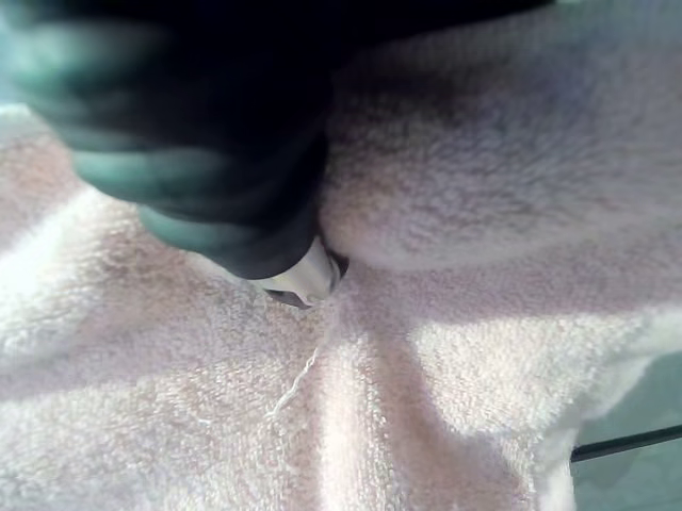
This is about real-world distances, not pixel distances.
The distance of the point at (626, 144) from the point at (586, 56) is about 3 cm.
Seen from the camera, the point at (626, 144) lies at a depth of 10 cm.
The vector from the point at (466, 283) to the point at (165, 374) has a length of 10 cm.
